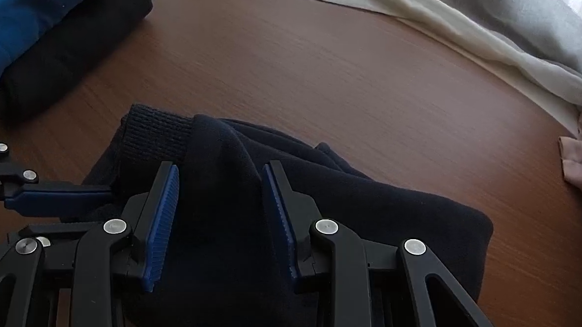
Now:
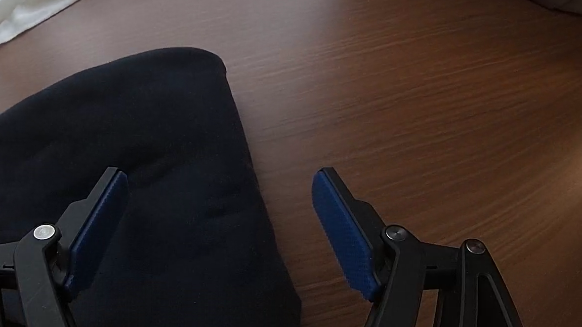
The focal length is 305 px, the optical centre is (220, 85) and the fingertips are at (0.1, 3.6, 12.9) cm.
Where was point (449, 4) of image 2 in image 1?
[574, 267]
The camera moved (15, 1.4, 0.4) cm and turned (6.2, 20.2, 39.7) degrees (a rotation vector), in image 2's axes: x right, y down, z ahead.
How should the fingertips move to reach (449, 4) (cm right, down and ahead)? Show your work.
In image 1: (574, 267)
Lens distortion: too large to triangulate
Estimated depth ≈ 20.3 cm
Right of the camera ≈ 20.0 cm
Down from the camera ≈ -7.1 cm
Offset = (right, down, depth) − fingertips = (20.0, -7.1, 20.3) − (0.1, 3.6, 12.9) = (19.9, -10.7, 7.4) cm
Between the fingers? no
